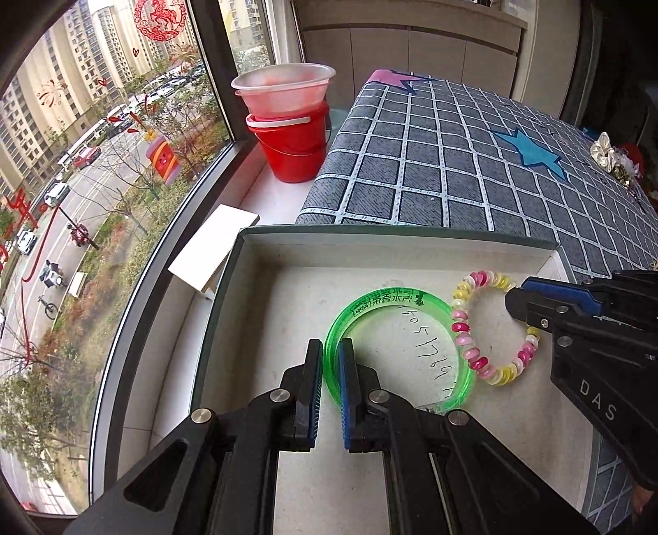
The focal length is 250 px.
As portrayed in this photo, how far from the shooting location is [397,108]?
0.920 feet

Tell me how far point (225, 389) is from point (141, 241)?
0.77 metres

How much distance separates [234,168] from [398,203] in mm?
966

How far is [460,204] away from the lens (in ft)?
0.60

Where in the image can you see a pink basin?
[279,100]

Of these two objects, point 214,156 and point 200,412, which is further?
point 214,156

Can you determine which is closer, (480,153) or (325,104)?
(480,153)

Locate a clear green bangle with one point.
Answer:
[420,307]

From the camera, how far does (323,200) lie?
189 millimetres

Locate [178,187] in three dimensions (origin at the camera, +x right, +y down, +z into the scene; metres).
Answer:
(-0.546, -0.333, 0.739)

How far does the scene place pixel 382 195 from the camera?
191 mm

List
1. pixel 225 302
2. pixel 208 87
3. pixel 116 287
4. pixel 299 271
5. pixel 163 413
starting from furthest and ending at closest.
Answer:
pixel 208 87
pixel 163 413
pixel 116 287
pixel 299 271
pixel 225 302

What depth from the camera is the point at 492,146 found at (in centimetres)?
22.9

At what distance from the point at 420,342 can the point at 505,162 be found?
0.763 ft

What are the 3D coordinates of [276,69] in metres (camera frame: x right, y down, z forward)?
(-0.240, -0.911, 0.790)

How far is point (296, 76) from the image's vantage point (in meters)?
0.81

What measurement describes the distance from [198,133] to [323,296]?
3.194 feet

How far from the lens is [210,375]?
100 mm

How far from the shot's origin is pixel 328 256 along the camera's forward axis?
15.0cm

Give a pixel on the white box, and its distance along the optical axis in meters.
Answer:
(263, 264), 0.154 meters
